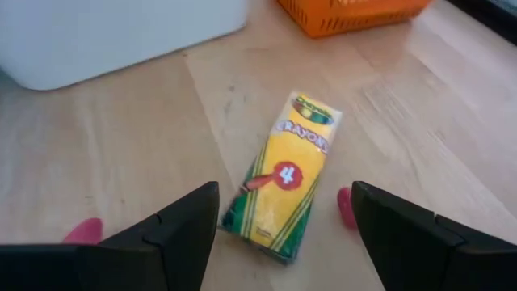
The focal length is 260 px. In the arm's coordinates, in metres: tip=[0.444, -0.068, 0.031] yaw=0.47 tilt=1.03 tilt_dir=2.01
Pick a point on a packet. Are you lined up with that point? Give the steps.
Packet: at (282, 175)
Where the gripper would land if lowered straight down: (282, 203)
Gap right in the image ≈ 0.001 m
Gap up in the image ≈ 0.015 m
Image right, in the arm's axes = (cos(yaw), sin(yaw)) = (cos(0.47), sin(0.47)) = (0.892, 0.453)
Image up, in the arm's axes = (-sin(yaw), cos(yaw)) = (-0.453, 0.892)
Move = gap right × image right + gap up × image up = 0.001 × (0.892, 0.453) + 0.015 × (-0.453, 0.892) = (-0.006, 0.014) m
New position = tip + move = (0.444, -0.068) + (-0.006, 0.014) = (0.438, -0.054) m
Distance to move = √((-0.006)² + 0.014²) = 0.015 m
Lined up (within 0.02 m)? 0.015 < 0.02, so yes
